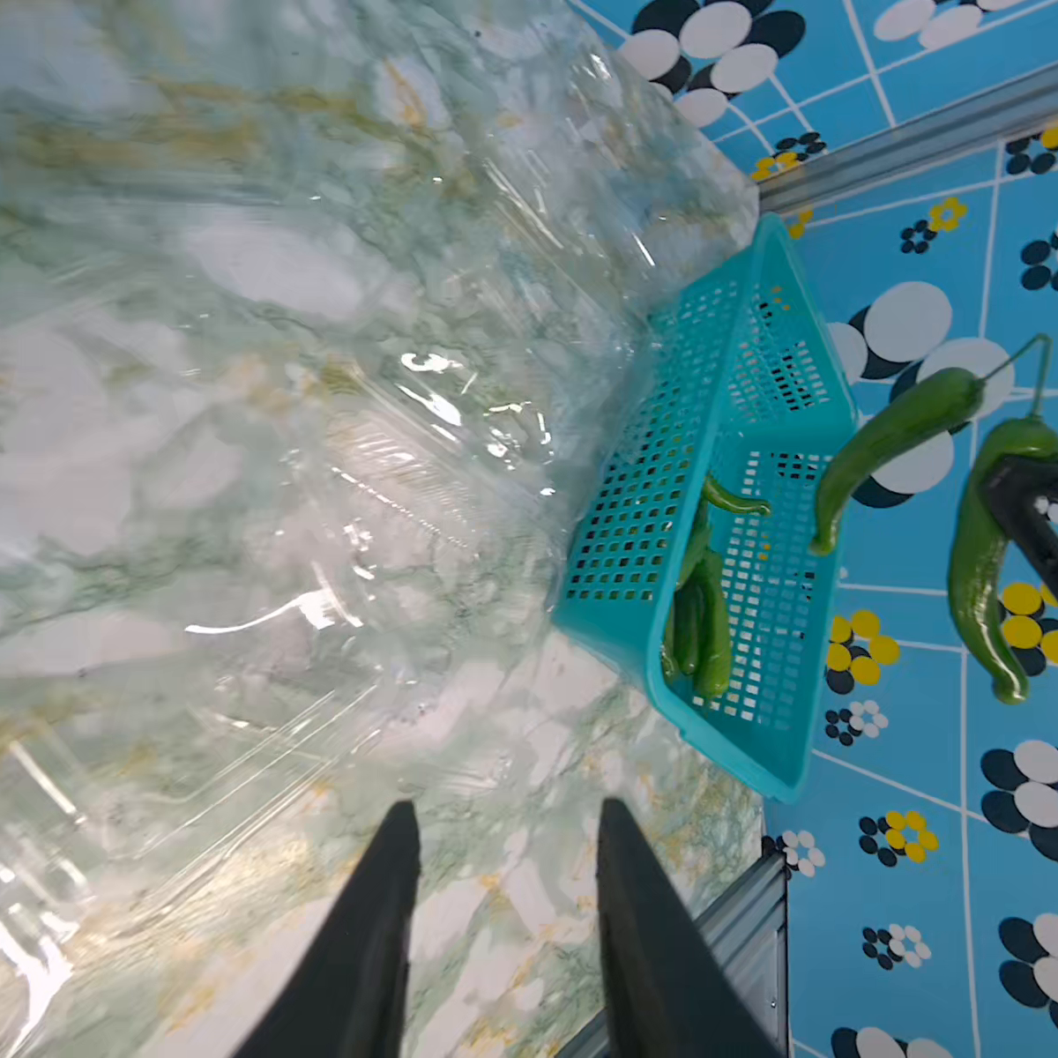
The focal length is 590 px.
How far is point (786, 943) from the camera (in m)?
0.671
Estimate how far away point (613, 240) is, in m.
0.467
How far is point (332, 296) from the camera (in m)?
0.296
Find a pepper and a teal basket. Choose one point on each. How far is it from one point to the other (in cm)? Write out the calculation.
Pepper: pixel (718, 633), depth ≈ 43.3 cm
Teal basket: pixel (747, 413), depth ≈ 59.9 cm
Difference across the image ≈ 19.5 cm
Depth difference = 59.9 − 43.3 = 16.6 cm
Total distance = √(difference across the image² + depth difference²) = √(19.5² + 16.6²) = 25.6 cm
